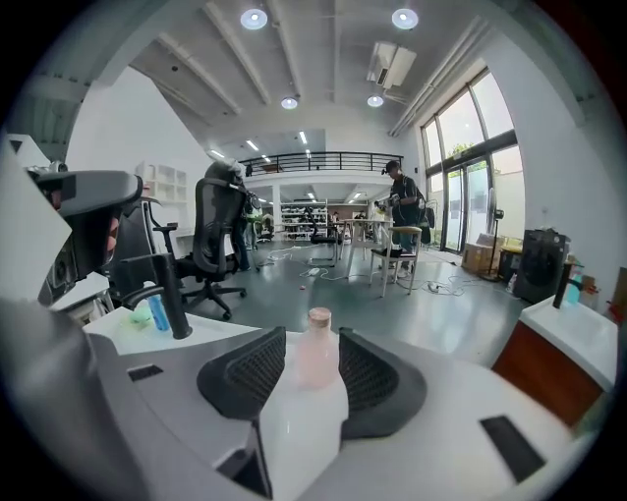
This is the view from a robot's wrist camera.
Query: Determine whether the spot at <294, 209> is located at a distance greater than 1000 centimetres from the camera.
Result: no
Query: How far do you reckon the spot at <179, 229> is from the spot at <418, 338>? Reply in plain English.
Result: The spot at <418, 338> lies at a distance from the spot at <179, 229> of about 362 centimetres.
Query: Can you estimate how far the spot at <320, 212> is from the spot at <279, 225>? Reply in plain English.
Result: The direct distance between the spot at <279, 225> and the spot at <320, 212> works out to 180 centimetres.
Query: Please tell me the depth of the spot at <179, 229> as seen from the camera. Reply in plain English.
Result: The spot at <179, 229> sits 218 centimetres from the camera.
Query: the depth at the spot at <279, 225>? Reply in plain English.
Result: Seen from the camera, the spot at <279, 225> lies at a depth of 598 centimetres.
